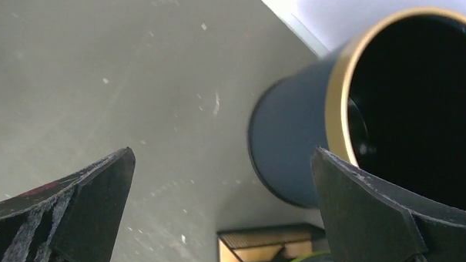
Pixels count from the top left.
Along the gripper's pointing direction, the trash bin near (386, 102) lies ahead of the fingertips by 22.3 cm.
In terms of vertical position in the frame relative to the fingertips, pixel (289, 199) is further down.
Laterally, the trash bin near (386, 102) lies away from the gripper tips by 24.1 cm right.
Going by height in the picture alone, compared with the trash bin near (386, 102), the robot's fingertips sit lower.
